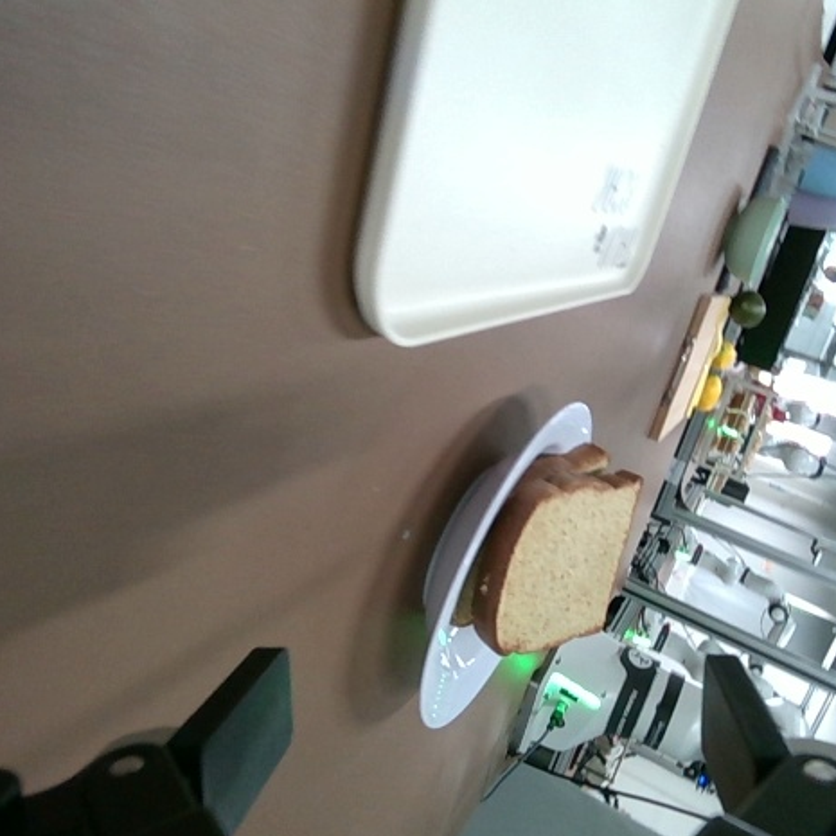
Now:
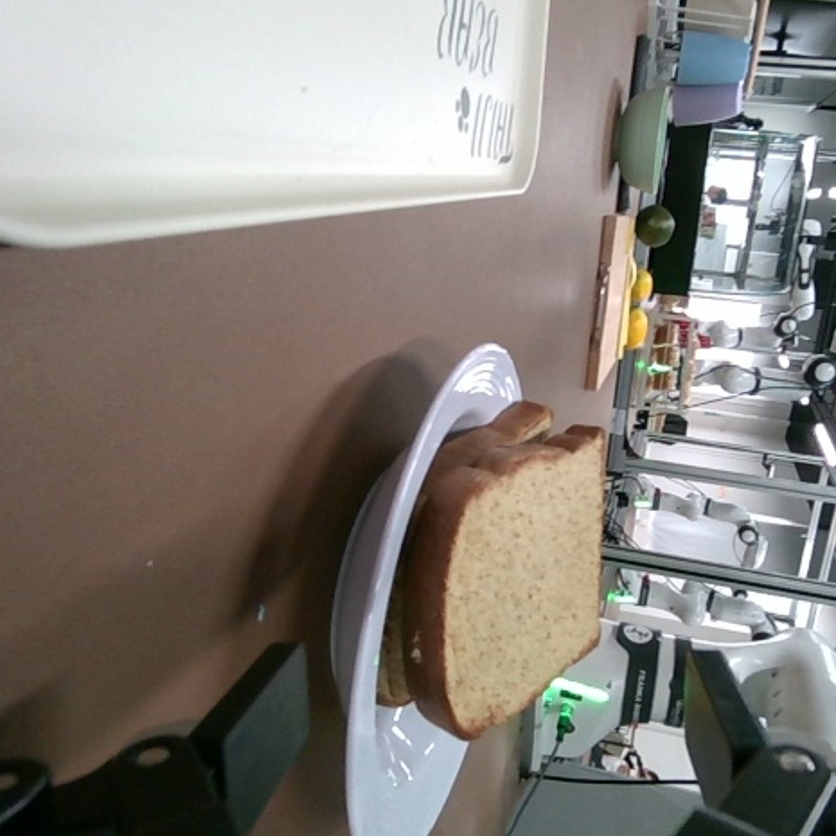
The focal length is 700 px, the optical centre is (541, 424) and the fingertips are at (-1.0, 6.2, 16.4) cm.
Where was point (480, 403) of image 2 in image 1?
[562, 439]
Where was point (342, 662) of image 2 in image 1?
[436, 583]
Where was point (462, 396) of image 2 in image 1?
[553, 433]
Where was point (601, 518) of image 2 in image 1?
[632, 549]
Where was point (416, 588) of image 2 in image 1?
[494, 547]
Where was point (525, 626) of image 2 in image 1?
[554, 596]
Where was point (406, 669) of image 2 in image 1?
[473, 599]
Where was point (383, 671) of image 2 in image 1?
[459, 597]
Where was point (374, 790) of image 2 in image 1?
[435, 676]
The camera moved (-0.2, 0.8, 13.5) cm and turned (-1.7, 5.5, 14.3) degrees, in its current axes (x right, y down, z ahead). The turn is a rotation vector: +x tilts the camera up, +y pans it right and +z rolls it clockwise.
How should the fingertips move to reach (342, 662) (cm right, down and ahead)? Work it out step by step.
Match in image 1: (436, 583)
Lens distortion: small
Corrected for the turn = (436, 583) rotated by (1.7, -5.5, -14.3) degrees = (409, 593)
Shift in y = 593 - 662 = -69 px
Pixels from centre = 593 - 424 = 169 px
Depth = (focal length × move down - pixels from centre × move ahead) / shift = (700 × 0.8 - 169 × 13.5) / (-69) = (560 - 2281.5) / (-69) = -1721.5 / (-69) = 24.9 cm
Right of the camera = (x - centre x) × depth / focal length = (342 - 541) × 24.9 / 700 = -7.1 cm
Down from the camera = (y - centre y) × depth / focal length = (662 - 424) × 24.9 / 700 = 8.5 cm
From the fingertips = (right, down, depth) - fingertips = (-7.1, 8.5, 24.9) - (-1.0, 6.2, 16.4) = (-6.1, 2.3, 8.5) cm
Would the fingertips close on that exact spot? no
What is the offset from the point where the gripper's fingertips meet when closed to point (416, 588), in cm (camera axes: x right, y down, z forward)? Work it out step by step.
Match in image 1: (494, 547)
Lens distortion: small
Corrected for the turn = (494, 547) rotated by (1.7, -5.5, -14.3) degrees = (457, 543)
Shift in y = 543 - 588 = -45 px
Pixels from centre = 543 - 424 = 119 px
Depth = (focal length × move down - pixels from centre × move ahead) / shift = (700 × 0.8 - 119 × 13.5) / (-45) = (560 - 1606.5) / (-45) = -1046.5 / (-45) = 23.3 cm
Right of the camera = (x - centre x) × depth / focal length = (416 - 541) × 23.3 / 700 = -4.2 cm
Down from the camera = (y - centre y) × depth / focal length = (588 - 424) × 23.3 / 700 = 5.5 cm
From the fingertips = (right, down, depth) - fingertips = (-4.2, 5.5, 23.3) - (-1.0, 6.2, 16.4) = (-3.2, -0.7, 6.9) cm
Would the fingertips close on that exact spot? no
